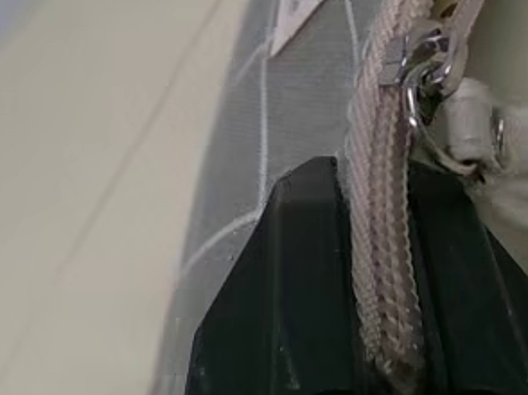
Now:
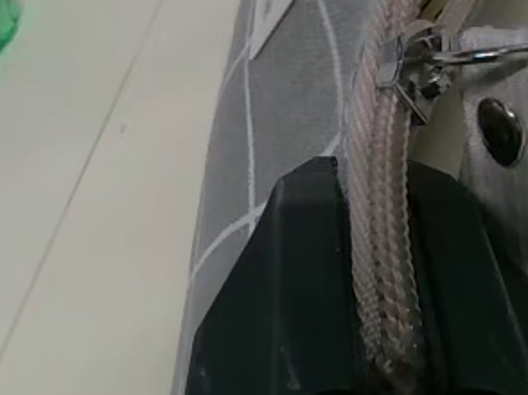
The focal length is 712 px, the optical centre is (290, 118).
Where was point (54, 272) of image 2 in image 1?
[174, 111]
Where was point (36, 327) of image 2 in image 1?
[153, 161]
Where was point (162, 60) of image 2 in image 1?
out of view
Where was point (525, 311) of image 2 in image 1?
on the gripper
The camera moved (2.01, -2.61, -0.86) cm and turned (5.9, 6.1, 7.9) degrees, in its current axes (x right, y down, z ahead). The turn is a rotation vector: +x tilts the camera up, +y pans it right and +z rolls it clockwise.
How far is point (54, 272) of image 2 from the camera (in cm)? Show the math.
Same point in image 1: (174, 111)
Lens distortion: small
With the camera's turn undone = (174, 111) rotated by (-5.9, -6.1, -7.9) degrees = (99, 207)
Parallax in y = 207 - 272 = -65 px
Pixels from centre = 207 - 118 = 89 px
Depth = (focal length * move down - pixels from centre * move ahead) / parallax = (712 * (-2.61) - 89 * (-0.86)) / (-65) = (-1858.32 - (-76.54)) / (-65) = -1781.78 / (-65) = 27.4 cm
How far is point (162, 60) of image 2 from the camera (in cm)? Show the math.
Same point in image 1: out of view, so can't triangulate
Depth by eye ~ 29.1 cm
